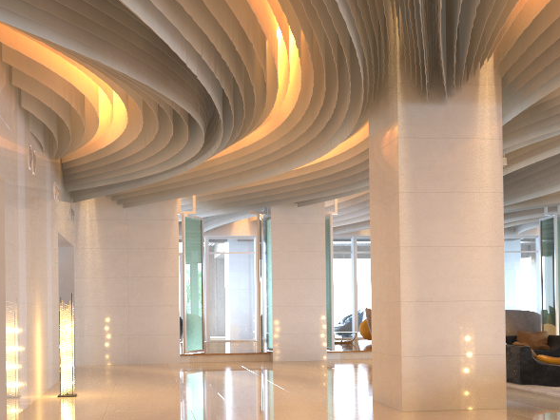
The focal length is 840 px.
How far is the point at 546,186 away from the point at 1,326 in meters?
12.2

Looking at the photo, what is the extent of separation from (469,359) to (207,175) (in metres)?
7.89

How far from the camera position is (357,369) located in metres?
16.2

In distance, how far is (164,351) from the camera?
18.7 metres

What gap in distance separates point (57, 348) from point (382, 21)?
8423 mm

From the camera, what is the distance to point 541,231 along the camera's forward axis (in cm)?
2151

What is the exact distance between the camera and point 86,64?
9647 mm

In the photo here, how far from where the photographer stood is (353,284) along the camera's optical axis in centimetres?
2707

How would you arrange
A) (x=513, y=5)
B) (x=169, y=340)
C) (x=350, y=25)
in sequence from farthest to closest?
(x=169, y=340) > (x=513, y=5) > (x=350, y=25)

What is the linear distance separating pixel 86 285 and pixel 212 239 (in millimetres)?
8325

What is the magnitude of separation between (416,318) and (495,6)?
3.45 metres

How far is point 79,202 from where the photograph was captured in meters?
18.8

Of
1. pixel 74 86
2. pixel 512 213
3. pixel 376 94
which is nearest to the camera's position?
pixel 376 94

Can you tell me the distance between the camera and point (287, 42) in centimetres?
961

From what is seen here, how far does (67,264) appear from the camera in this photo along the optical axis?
18044 millimetres

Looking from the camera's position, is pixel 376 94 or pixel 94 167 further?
pixel 94 167

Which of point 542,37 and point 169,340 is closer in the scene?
point 542,37

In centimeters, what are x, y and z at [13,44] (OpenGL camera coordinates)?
(-276, 171, -890)

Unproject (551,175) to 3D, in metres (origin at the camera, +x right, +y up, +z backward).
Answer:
(5.36, 0.67, -16.97)

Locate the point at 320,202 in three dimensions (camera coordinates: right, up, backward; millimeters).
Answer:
(931, 151, -19430)

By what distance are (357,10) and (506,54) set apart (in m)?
2.95

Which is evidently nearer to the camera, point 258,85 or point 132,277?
point 258,85

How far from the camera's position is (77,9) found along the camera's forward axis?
24.3 feet
